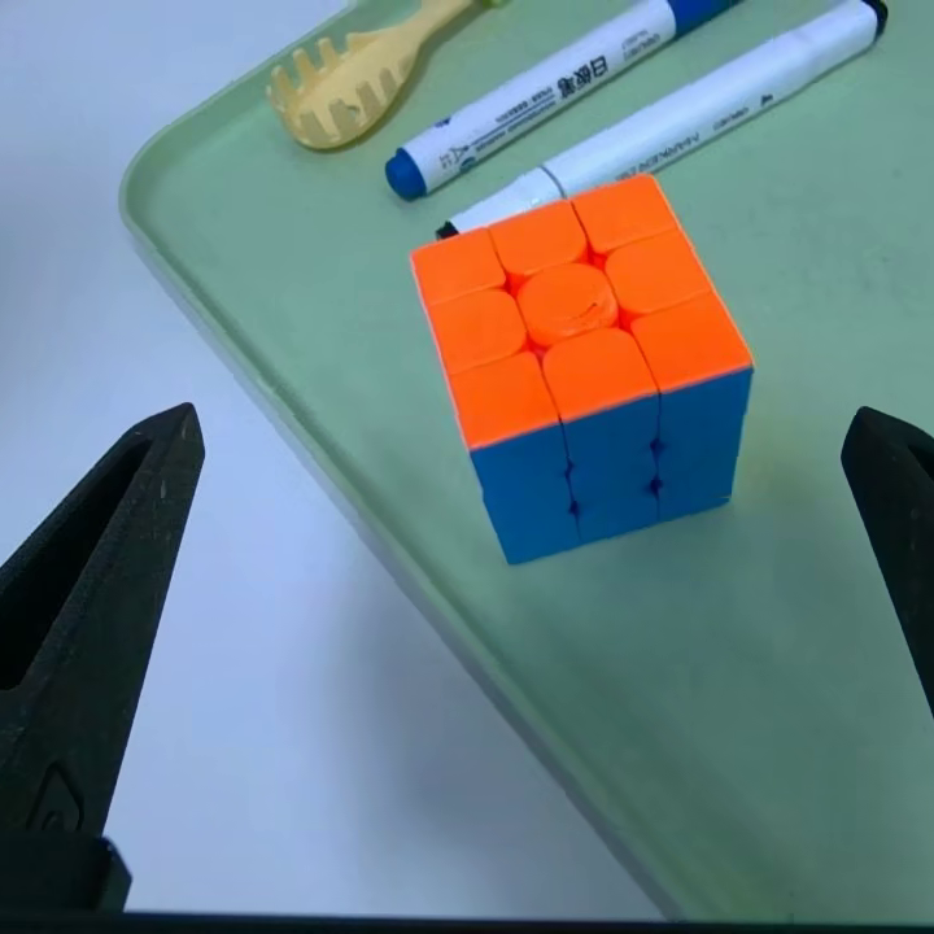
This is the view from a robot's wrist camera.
the cube width estimate ... 5.4 centimeters
straight-line distance the white marker @ (760,79) to the cube @ (593,354) ... 14.4 centimeters
measured depth of the cube ... 15.9 centimeters
